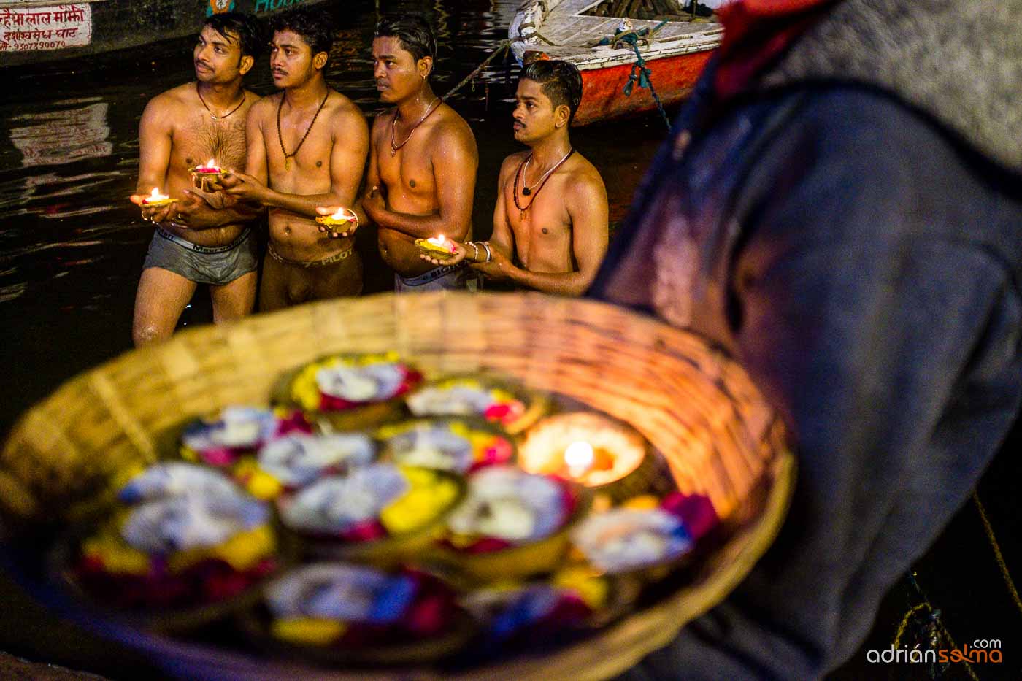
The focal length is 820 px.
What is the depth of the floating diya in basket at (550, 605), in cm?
151.2
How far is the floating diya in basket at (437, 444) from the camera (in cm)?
202.9
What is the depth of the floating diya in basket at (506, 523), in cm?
172.8
